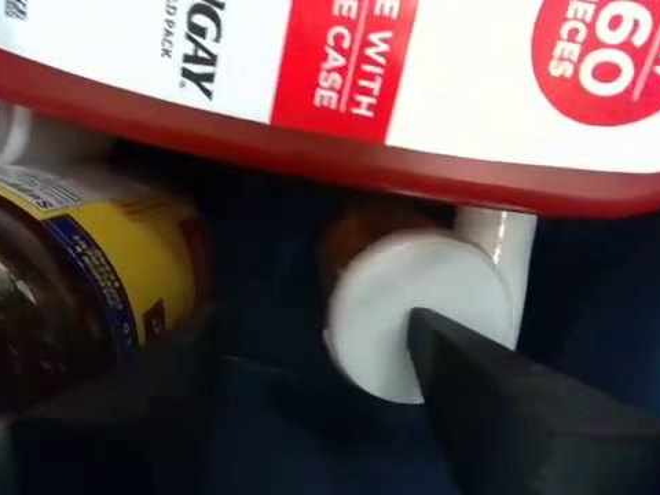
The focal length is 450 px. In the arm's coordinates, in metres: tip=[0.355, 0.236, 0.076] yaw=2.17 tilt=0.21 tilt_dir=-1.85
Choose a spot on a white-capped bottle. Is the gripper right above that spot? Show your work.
White-capped bottle: at (385, 323)
Spot straight below the gripper: (326, 329)
Gap right in the picture ~ 0.014 m
Gap up in the picture ~ 0.004 m
Picture right, in the arm's axes = (cos(yaw), sin(yaw)) = (cos(2.17), sin(2.17)) = (-0.564, 0.826)
Picture up, in the arm's axes = (-sin(yaw), cos(yaw)) = (-0.826, -0.564)
Move = gap right * picture right + gap up * picture up = 0.014 * (-0.564, 0.826) + 0.004 * (-0.826, -0.564) = (-0.011, 0.009) m
New position = tip + move = (0.355, 0.236) + (-0.011, 0.009) = (0.344, 0.245) m
Length of the move = sqrt((-0.011)**2 + 0.009**2) = 0.014 m
Lined up (within 0.02 m)? 0.014 < 0.02, so yes
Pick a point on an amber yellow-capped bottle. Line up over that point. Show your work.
Amber yellow-capped bottle: at (19, 275)
Spot straight below the gripper: (326, 329)
Gap right in the picture ~ -0.051 m
Gap up in the picture ~ 0.021 m
Picture right, in the arm's axes = (cos(yaw), sin(yaw)) = (cos(2.17), sin(2.17)) = (-0.564, 0.826)
Picture up, in the arm's axes = (-sin(yaw), cos(yaw)) = (-0.826, -0.564)
Move = gap right * picture right + gap up * picture up = -0.051 * (-0.564, 0.826) + 0.021 * (-0.826, -0.564) = (0.011, -0.054) m
New position = tip + move = (0.355, 0.236) + (0.011, -0.054) = (0.366, 0.182) m
Length of the move = sqrt(0.011**2 + (-0.054)**2) = 0.055 m
Lined up before the move (within 0.02 m)? 0.055 >= 0.02, so no
